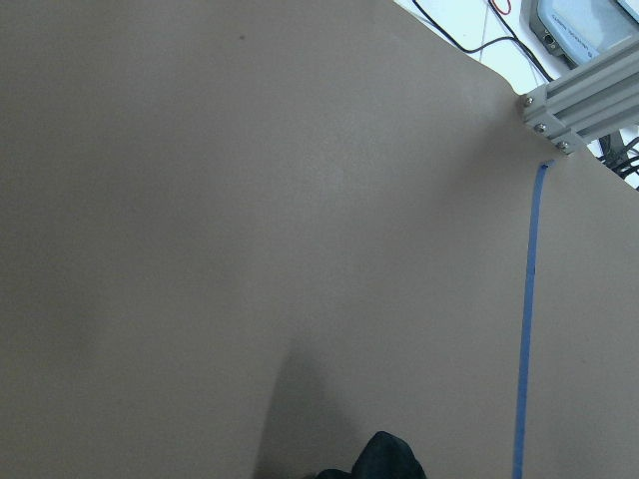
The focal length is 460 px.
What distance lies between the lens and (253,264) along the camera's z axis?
0.843 feet

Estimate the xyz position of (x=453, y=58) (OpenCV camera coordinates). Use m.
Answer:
(0.113, -0.155, 0.391)

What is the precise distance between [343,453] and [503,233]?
216 mm

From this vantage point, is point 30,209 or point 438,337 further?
point 438,337

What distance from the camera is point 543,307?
372 mm

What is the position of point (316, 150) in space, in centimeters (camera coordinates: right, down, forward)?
(-0.3, -5.9, 29.8)

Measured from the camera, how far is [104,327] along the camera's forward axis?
0.213 metres

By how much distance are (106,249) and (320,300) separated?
4.65 inches

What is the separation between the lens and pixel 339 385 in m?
0.264

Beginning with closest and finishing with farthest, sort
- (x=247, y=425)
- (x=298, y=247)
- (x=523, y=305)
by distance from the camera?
(x=247, y=425)
(x=298, y=247)
(x=523, y=305)

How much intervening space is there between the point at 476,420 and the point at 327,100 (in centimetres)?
23.5

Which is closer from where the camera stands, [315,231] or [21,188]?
[21,188]

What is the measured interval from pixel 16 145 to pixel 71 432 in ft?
0.431

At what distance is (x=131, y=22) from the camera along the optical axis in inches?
10.06

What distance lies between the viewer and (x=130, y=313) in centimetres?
22.0

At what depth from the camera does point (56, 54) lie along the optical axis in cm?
23.1

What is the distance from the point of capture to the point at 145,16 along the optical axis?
0.856 ft

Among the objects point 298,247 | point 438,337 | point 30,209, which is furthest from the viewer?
point 438,337

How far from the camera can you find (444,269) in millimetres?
328

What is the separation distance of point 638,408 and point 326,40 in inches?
15.91

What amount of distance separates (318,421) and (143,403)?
0.092 metres

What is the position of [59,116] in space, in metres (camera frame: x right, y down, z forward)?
(-0.127, -0.061, 0.225)

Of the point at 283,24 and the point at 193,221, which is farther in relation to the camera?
the point at 283,24
